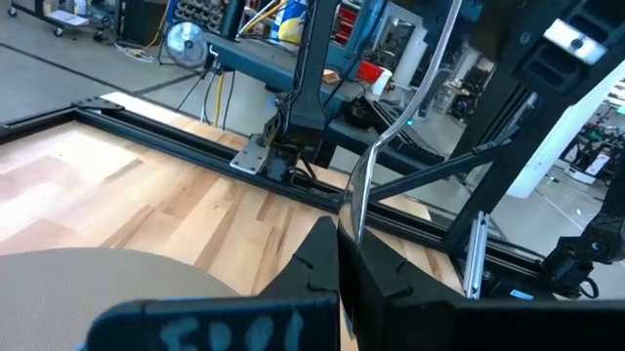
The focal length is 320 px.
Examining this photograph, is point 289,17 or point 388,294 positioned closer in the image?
point 388,294

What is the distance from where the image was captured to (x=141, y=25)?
12.605 feet

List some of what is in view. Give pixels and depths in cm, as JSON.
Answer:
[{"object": "silver utensil", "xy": [363, 180], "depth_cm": 9.0}]

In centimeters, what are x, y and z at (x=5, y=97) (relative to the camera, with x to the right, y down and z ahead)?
(-208.0, -54.7, 210.3)

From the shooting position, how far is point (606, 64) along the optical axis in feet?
0.589

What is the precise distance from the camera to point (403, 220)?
0.630m

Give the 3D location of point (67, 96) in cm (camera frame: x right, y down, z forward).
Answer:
(-190.8, -63.6, 241.0)

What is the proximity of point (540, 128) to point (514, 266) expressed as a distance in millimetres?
287

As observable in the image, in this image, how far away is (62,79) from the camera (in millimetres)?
2612

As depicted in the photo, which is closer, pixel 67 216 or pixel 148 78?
pixel 67 216

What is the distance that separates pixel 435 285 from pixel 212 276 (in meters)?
0.349

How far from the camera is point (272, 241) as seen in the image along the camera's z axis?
0.462 m

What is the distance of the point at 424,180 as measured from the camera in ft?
1.793

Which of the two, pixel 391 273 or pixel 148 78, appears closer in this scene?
pixel 391 273

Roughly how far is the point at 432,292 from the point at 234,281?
0.350 meters

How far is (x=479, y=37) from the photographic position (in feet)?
0.645

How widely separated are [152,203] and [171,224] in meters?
0.051

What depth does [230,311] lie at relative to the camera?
3.6cm
